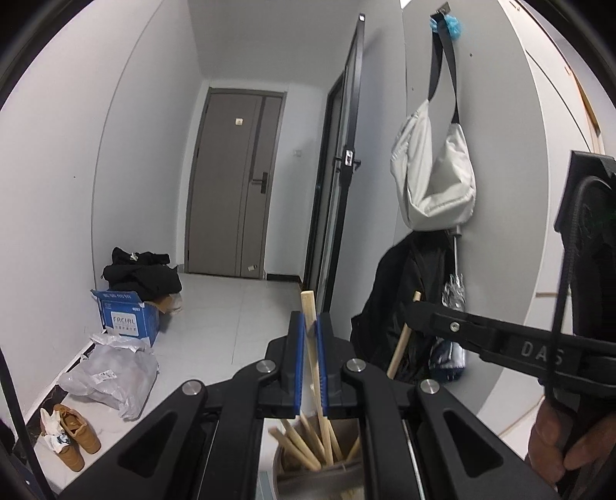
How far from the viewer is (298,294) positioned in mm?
2148

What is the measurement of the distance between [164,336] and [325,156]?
73.66 inches

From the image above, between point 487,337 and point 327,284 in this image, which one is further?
point 327,284

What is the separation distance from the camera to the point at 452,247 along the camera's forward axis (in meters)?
0.442

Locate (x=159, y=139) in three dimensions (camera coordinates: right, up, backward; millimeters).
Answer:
(-1099, 915, -1331)

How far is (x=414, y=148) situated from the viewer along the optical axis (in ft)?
1.330

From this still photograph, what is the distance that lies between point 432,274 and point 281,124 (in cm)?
226.3

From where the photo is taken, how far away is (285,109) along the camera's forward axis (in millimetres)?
2065

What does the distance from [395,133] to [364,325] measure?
66.8cm

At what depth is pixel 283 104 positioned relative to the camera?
204.7 centimetres

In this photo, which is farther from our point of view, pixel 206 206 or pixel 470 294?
pixel 206 206

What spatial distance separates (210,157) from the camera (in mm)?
2073

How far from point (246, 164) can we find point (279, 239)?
0.832 metres

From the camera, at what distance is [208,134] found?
6.575ft

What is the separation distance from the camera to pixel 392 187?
75.6cm

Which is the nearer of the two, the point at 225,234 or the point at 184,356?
the point at 184,356

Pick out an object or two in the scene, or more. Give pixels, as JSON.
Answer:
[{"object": "metal holder", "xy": [319, 480]}]

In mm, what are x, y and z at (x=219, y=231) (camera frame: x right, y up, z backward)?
(-886, 312, -2272)
